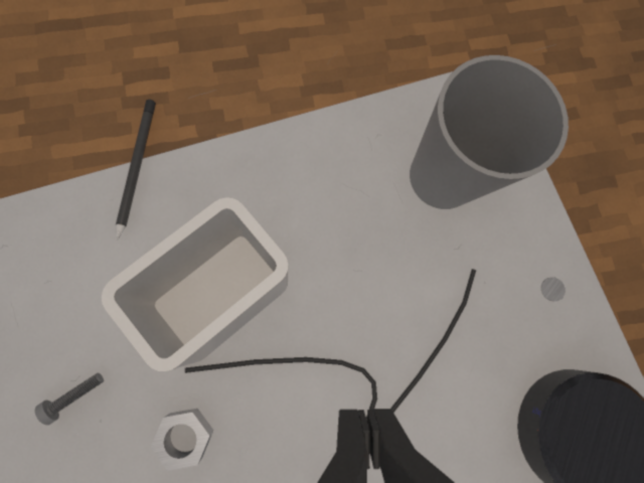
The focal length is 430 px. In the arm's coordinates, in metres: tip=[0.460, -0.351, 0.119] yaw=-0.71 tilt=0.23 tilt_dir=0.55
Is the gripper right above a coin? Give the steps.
Coin: at (552, 289)
Going straight down, the gripper lands at: (325, 378)
Error right in the image ≈ 0.175 m
Error up in the image ≈ 0.065 m
Image right, in the arm's axes = (cos(yaw), sin(yaw)) = (cos(-0.71), sin(-0.71)) = (0.758, -0.652)
Image up, in the arm's axes = (-sin(yaw), cos(yaw)) = (0.652, 0.758)
Move = error right × image right + error up × image up = 0.175 × (0.758, -0.652) + 0.065 × (0.652, 0.758) = (0.175, -0.065) m
Goal = tip + move = (0.460, -0.351) + (0.175, -0.065) = (0.635, -0.416) m
Length of the move = √(0.175² + (-0.065)²) = 0.187 m
Lined up (within 0.02 m)? 0.187 ≥ 0.02, so no
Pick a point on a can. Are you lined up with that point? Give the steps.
Can: at (583, 429)
Going straight down, the gripper lands at: (325, 378)
Error right in the image ≈ 0.164 m
Error up in the image ≈ -0.029 m
Image right, in the arm's axes = (cos(yaw), sin(yaw)) = (cos(-0.71), sin(-0.71)) = (0.758, -0.652)
Image up, in the arm's axes = (-sin(yaw), cos(yaw)) = (0.652, 0.758)
Move = error right × image right + error up × image up = 0.164 × (0.758, -0.652) + (-0.029) × (0.652, 0.758) = (0.105, -0.129) m
Goal = tip + move = (0.460, -0.351) + (0.105, -0.129) = (0.565, -0.480) m
Length of the move = √(0.105² + (-0.129)²) = 0.166 m
Lined up (within 0.02 m)? 0.166 ≥ 0.02, so no
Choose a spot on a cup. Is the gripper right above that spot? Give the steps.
Cup: at (489, 131)
Going straight down, the gripper lands at: (325, 378)
Error right in the image ≈ 0.116 m
Error up in the image ≈ 0.173 m
Image right, in the arm's axes = (cos(yaw), sin(yaw)) = (cos(-0.71), sin(-0.71)) = (0.758, -0.652)
Image up, in the arm's axes = (-sin(yaw), cos(yaw)) = (0.652, 0.758)
Move = error right × image right + error up × image up = 0.116 × (0.758, -0.652) + 0.173 × (0.652, 0.758) = (0.201, 0.056) m
Goal = tip + move = (0.460, -0.351) + (0.201, 0.056) = (0.661, -0.295) m
Length of the move = √(0.201² + 0.056²) = 0.209 m
Lined up (within 0.02 m)? 0.209 ≥ 0.02, so no
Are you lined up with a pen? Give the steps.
Pen: at (135, 167)
Going straight down, the gripper lands at: (325, 378)
Error right in the image ≈ -0.142 m
Error up in the image ≈ 0.153 m
Image right, in the arm's axes = (cos(yaw), sin(yaw)) = (cos(-0.71), sin(-0.71)) = (0.758, -0.652)
Image up, in the arm's axes = (-sin(yaw), cos(yaw)) = (0.652, 0.758)
Move = error right × image right + error up × image up = -0.142 × (0.758, -0.652) + 0.153 × (0.652, 0.758) = (-0.008, 0.209) m
Goal = tip + move = (0.460, -0.351) + (-0.008, 0.209) = (0.452, -0.142) m
Length of the move = √((-0.008)² + 0.209²) = 0.209 m
Lined up (within 0.02 m)? 0.209 ≥ 0.02, so no
